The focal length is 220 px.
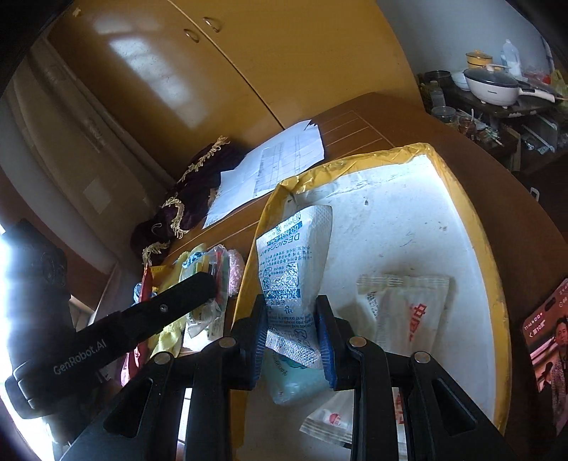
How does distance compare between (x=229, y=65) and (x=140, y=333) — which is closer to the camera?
(x=140, y=333)

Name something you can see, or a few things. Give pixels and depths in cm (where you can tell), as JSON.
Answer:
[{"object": "yellow-rimmed tray", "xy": [493, 291]}, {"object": "desiccant pouch", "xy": [295, 255], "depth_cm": 10.8}]

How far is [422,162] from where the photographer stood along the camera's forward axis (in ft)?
0.620

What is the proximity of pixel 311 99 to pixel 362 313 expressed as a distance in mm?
560

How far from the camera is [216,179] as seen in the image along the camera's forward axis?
549 millimetres

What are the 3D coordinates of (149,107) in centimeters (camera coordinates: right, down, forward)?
(-42.9, -42.1, 46.9)

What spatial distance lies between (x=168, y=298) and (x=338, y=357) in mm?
96

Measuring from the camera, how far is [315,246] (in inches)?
4.22

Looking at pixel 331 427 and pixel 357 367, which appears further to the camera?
pixel 331 427

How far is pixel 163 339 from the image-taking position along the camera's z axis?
0.246m

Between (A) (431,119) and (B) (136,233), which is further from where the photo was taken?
(B) (136,233)

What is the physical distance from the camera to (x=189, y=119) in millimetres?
522

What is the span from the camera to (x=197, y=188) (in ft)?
1.669

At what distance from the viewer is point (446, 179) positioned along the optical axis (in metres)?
0.156

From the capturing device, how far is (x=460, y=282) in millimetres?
126

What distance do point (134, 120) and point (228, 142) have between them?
0.349 m

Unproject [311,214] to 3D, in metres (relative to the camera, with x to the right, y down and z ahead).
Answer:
(0.011, -0.015, 0.110)

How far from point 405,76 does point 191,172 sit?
0.682 meters
